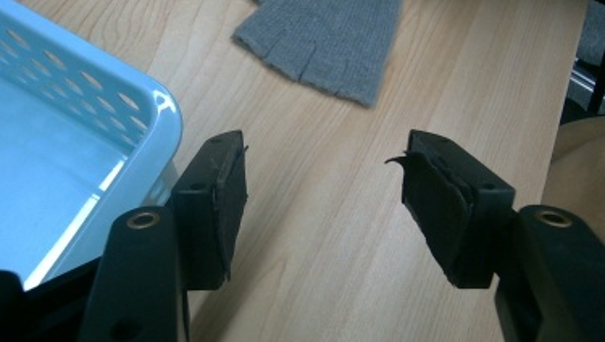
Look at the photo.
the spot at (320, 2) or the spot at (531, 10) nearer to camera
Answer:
spot at (320, 2)
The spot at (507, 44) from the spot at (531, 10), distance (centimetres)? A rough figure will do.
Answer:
5
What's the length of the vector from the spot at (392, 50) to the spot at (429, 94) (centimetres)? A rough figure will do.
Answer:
4
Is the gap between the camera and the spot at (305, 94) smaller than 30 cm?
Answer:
Yes.
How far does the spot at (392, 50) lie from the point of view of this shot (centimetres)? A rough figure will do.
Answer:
23
